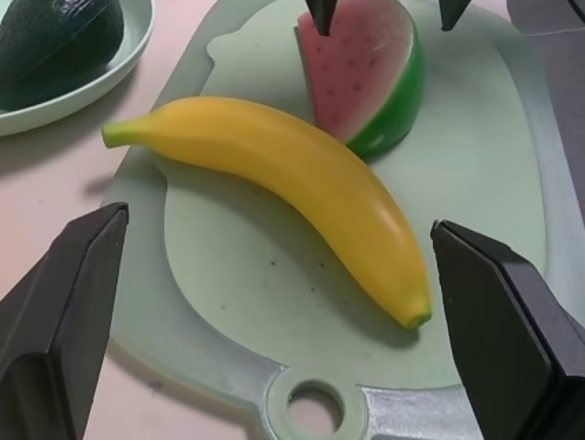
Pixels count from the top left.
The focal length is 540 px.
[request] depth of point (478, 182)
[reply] The camera is separated from point (478, 182) by 282 mm.
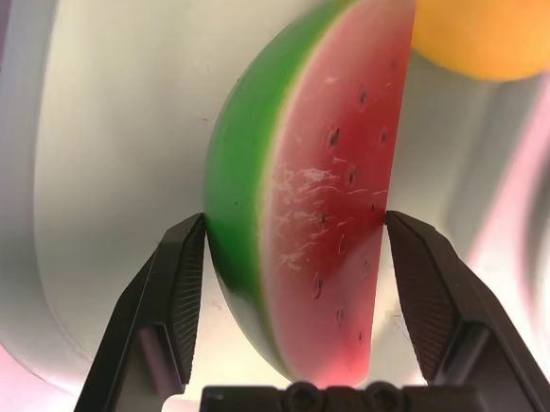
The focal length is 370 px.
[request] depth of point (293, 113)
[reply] The camera is separated from point (293, 113) by 93 mm.
